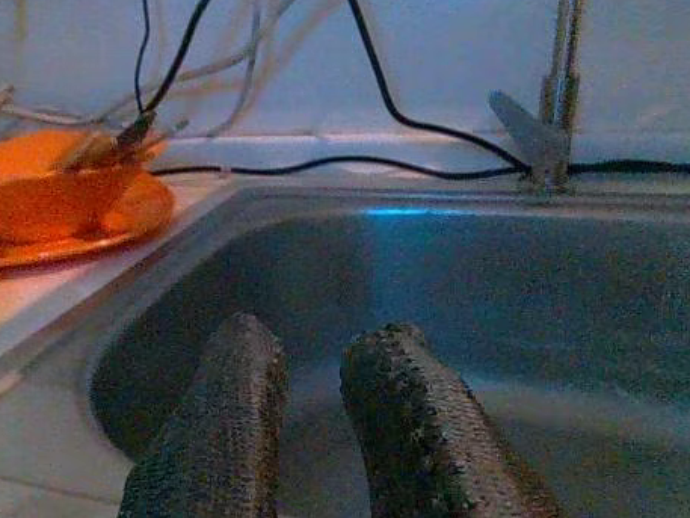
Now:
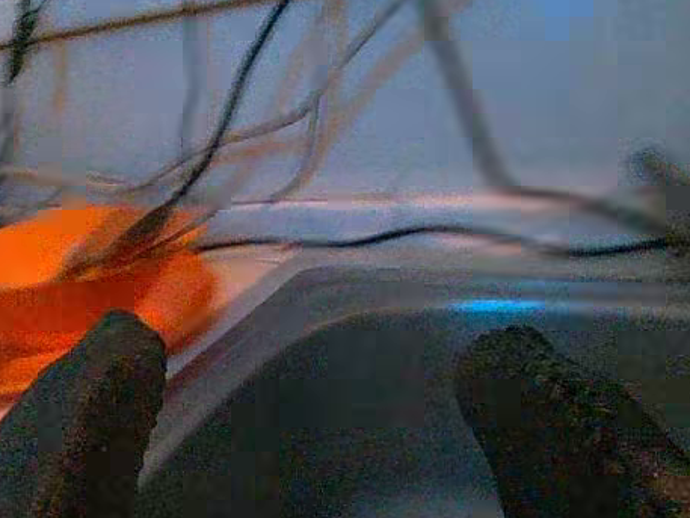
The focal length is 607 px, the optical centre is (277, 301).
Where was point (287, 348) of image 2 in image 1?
[233, 239]
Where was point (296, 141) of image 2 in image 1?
[235, 82]
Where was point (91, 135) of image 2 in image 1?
[49, 71]
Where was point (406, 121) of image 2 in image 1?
[326, 68]
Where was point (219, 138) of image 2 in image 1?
[173, 74]
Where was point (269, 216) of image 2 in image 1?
[211, 148]
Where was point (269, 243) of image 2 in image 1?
[211, 170]
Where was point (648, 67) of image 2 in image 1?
[506, 32]
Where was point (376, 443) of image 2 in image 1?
[300, 320]
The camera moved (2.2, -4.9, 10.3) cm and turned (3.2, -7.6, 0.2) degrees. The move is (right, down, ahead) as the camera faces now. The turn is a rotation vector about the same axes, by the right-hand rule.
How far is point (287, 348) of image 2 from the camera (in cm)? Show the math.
Match in image 1: (233, 239)
Lens distortion: small
Corrected for the turn = (233, 239) rotated by (-3.2, 7.6, -0.2) degrees = (314, 273)
Parallax in y = 273 - 348 = -75 px
Pixels from centre = 273 - 301 = -28 px
Depth = (focal length · move down - pixels from centre · move ahead) / parallax = (607 · (-4.9) - (-28) · 10.3) / (-75) = (-2974.3 - (-288.4)) / (-75) = -2685.9 / (-75) = 35.8 cm
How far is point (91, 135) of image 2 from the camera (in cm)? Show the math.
Match in image 1: (49, 71)
Lens distortion: small
Corrected for the turn = (49, 71) rotated by (-3.2, 7.6, -0.2) degrees = (140, 118)
Parallax in x = 140 - 91 = 49 px
Pixels from centre = 140 - 277 = -137 px
Depth = (focal length · move right - pixels from centre · move ahead) / parallax = (607 · 2.2 - (-137) · 10.3) / 49 = (1335.4 - (-1411.1)) / 49 = 2746.5 / 49 = 56.1 cm
